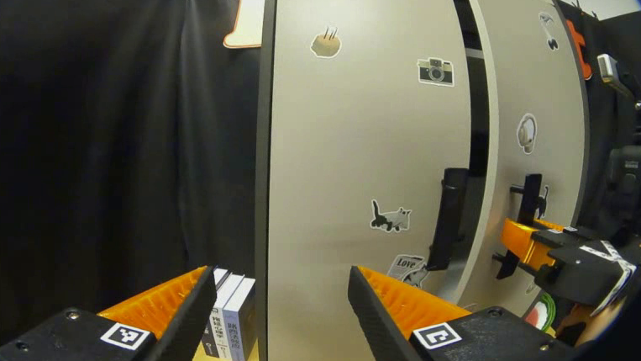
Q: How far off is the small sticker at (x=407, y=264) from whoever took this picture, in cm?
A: 33.9
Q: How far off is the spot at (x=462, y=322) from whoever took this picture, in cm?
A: 7.8
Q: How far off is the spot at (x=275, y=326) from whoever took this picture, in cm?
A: 37.7
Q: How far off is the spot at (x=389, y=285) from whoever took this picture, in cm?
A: 12.9
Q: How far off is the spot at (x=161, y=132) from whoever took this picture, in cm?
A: 66.9
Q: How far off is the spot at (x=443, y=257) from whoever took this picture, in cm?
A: 29.6
